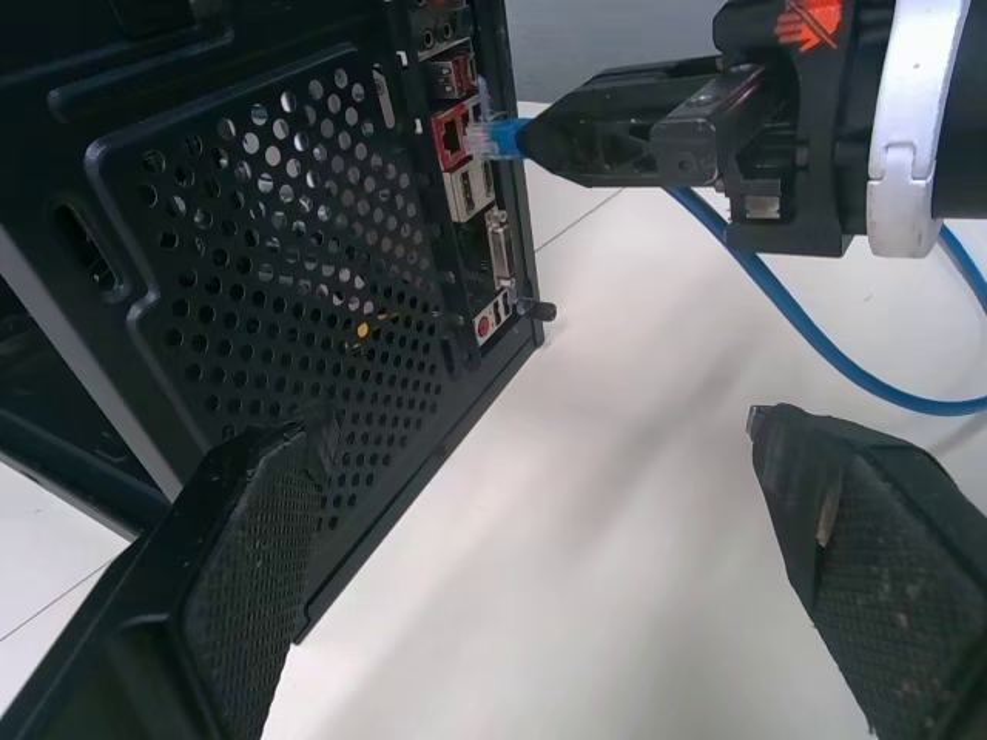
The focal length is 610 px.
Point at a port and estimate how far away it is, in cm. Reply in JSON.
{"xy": [468, 191], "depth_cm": 23.7}
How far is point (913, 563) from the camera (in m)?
0.063
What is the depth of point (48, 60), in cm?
11.4
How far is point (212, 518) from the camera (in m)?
0.066
